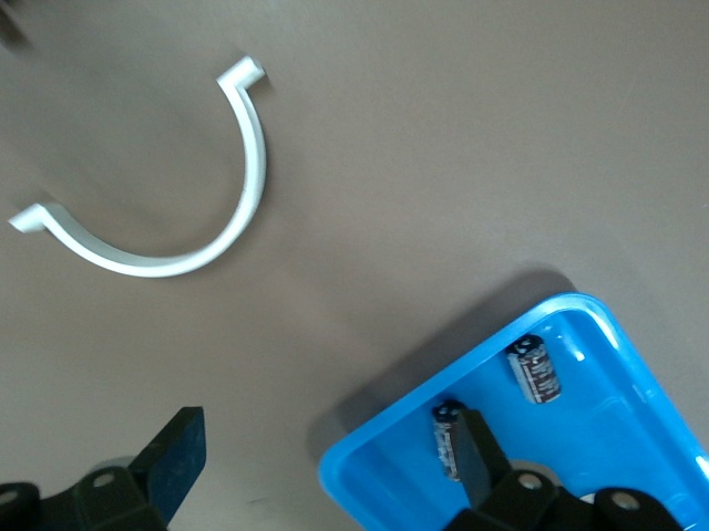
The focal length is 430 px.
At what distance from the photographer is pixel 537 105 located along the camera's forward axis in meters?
0.296

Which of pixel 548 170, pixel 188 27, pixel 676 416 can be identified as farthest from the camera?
pixel 676 416

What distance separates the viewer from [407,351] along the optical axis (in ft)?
1.154

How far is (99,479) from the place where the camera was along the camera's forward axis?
10.3 centimetres

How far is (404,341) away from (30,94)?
0.319 m

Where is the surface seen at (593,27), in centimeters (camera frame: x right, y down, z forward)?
(15.6, -16.1, 28.1)

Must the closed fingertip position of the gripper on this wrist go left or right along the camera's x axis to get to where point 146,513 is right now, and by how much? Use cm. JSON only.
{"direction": "left", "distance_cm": 3.2}

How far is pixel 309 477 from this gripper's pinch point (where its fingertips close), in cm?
26.0

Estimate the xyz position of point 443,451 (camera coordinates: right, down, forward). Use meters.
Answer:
(0.070, 0.149, 0.350)

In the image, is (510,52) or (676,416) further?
(676,416)

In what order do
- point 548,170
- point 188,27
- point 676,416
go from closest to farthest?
point 188,27, point 548,170, point 676,416

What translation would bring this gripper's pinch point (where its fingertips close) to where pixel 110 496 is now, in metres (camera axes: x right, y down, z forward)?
(-0.047, -0.010, -0.066)

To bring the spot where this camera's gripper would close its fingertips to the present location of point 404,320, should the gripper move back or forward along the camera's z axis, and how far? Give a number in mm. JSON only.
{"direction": "forward", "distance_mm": 179}

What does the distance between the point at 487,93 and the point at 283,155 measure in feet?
0.485

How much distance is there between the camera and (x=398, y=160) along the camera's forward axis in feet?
1.003

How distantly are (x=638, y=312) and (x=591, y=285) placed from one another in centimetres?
4.9

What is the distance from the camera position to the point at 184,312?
1.108 feet

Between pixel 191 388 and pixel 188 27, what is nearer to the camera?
pixel 188 27

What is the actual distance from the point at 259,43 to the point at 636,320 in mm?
354

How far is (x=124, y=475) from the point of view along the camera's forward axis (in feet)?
0.352

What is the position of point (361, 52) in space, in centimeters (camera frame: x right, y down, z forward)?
(0.2, -14.5, 28.4)

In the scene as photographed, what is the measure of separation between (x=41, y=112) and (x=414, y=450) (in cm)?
38.9

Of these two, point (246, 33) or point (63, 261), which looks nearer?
point (246, 33)

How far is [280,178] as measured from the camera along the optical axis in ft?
1.009

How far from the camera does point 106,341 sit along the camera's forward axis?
344 millimetres

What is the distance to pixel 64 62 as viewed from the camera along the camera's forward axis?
11.09 inches

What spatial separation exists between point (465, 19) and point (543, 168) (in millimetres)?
115
